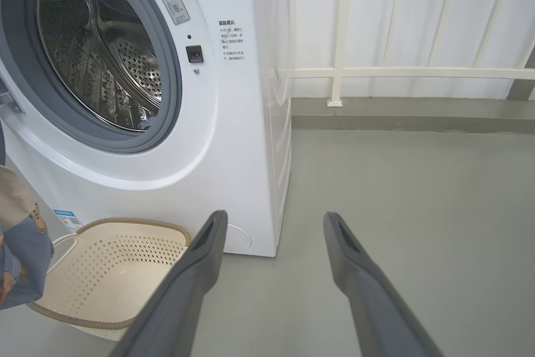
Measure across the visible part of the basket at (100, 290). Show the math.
Actual size ≈ 22.6 cm
Endpoints: (84, 331), (131, 218)
Size in pixels = √((131 - 84)² + (331 - 218)²) = 122 px
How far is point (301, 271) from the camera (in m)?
0.54
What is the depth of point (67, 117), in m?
0.45
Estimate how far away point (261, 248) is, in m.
0.53
